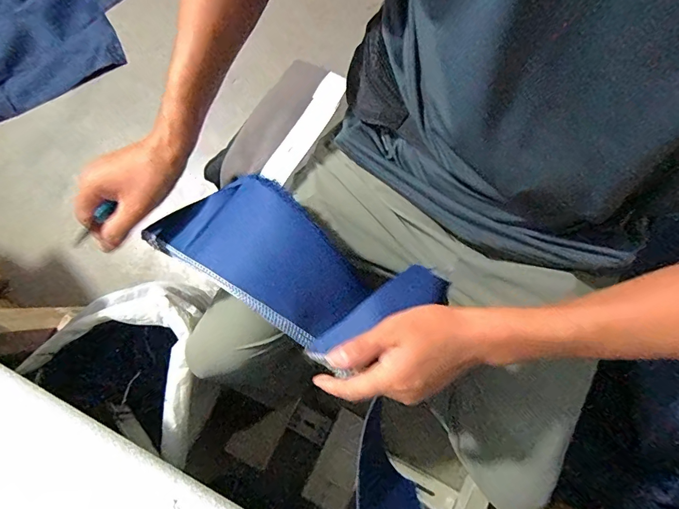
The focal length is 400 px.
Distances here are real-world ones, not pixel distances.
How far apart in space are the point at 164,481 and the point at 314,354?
0.563ft

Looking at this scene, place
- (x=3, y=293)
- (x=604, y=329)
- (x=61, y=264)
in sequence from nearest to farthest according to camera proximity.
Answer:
(x=604, y=329)
(x=3, y=293)
(x=61, y=264)

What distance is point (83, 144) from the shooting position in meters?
1.214

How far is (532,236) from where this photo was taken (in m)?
0.433

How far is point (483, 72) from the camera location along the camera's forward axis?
300 millimetres

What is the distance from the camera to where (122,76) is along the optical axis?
1221 mm

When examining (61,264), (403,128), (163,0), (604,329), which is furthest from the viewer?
(163,0)

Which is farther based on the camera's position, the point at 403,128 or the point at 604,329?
the point at 403,128

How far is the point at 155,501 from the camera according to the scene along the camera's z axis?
0.348 meters

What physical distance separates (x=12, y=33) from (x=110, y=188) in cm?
121.2

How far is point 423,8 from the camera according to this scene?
13.17 inches

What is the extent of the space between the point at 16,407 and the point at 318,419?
0.732 meters

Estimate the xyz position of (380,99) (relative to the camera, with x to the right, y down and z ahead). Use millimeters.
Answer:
(45, -171, 447)

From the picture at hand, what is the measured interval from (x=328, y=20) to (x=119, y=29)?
609 millimetres

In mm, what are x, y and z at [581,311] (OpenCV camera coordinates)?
(207, 48, 345)

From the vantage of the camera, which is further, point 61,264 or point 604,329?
point 61,264

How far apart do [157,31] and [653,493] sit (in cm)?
171.4

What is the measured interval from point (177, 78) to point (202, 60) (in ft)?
0.099

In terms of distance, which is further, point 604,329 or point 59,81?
point 59,81

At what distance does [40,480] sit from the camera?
1.168ft

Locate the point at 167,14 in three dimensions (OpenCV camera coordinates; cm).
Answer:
(-53.3, -74.4, 125.5)

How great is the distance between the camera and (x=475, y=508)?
0.914m

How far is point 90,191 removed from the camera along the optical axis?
15.85 inches
